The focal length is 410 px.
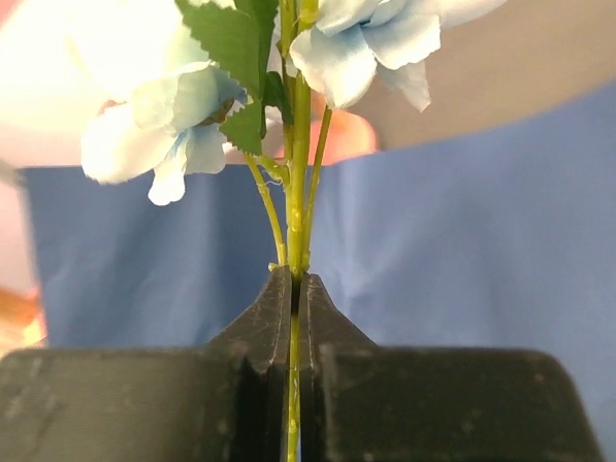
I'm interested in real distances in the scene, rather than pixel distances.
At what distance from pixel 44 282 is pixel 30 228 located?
0.138ft

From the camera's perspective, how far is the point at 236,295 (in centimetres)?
36.7

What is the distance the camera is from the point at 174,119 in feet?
0.342

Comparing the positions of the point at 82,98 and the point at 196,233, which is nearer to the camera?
the point at 196,233

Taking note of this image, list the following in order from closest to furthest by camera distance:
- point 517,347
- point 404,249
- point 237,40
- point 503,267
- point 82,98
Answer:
point 237,40 < point 517,347 < point 503,267 < point 404,249 < point 82,98

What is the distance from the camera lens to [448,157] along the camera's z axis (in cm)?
38.5

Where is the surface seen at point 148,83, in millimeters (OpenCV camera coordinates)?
(-39, -36, 99)

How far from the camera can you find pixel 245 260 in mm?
368

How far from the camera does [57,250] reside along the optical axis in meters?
0.300

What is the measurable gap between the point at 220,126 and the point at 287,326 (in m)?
0.051

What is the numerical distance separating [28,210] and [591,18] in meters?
0.515

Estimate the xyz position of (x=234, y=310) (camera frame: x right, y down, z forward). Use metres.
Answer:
(-0.067, 0.073, 0.368)

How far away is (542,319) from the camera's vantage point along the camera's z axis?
0.906 feet

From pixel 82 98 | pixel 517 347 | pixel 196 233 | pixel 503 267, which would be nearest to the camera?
pixel 517 347

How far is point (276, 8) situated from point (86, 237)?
0.879ft

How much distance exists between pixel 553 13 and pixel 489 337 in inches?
13.68

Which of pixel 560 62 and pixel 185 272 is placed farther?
pixel 560 62

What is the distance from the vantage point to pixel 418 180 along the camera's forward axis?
0.387 m

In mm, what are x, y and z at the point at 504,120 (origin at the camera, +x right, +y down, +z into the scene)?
(187, -106, 386)

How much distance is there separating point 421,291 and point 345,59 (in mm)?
275

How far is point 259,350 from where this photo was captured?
7.7 centimetres

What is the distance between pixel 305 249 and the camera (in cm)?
13.4

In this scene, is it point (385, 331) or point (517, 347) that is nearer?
point (517, 347)
